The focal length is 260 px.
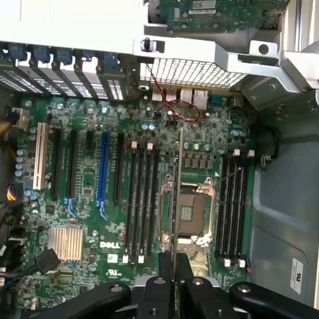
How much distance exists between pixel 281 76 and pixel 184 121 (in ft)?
0.494

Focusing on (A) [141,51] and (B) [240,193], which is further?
(B) [240,193]

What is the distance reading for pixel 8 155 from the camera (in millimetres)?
330

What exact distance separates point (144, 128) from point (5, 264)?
23.5 centimetres

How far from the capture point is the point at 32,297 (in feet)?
1.118

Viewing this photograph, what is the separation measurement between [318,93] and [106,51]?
0.175 m

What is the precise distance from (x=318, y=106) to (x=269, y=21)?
0.171m

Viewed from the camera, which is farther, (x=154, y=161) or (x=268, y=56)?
(x=154, y=161)

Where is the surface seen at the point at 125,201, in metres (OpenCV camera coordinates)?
(-0.045, 0.056, 0.352)

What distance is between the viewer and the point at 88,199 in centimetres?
34.8

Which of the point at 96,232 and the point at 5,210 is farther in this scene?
the point at 96,232

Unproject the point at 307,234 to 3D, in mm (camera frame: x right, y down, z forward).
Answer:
(139, 71, 246)

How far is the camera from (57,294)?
1.130ft

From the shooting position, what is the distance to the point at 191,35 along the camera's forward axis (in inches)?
14.24

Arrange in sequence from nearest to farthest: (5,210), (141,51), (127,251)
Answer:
(141,51), (5,210), (127,251)

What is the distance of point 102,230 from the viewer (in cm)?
34.9

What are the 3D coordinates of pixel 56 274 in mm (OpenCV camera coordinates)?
(-139, 154, 343)

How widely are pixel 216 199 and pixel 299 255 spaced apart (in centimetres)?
12.7

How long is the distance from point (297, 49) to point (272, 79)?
20.7 cm

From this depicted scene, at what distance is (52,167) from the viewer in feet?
1.125

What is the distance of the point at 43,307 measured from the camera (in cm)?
34.3

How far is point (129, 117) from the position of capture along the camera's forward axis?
0.353 meters

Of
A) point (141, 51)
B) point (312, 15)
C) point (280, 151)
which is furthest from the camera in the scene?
point (312, 15)
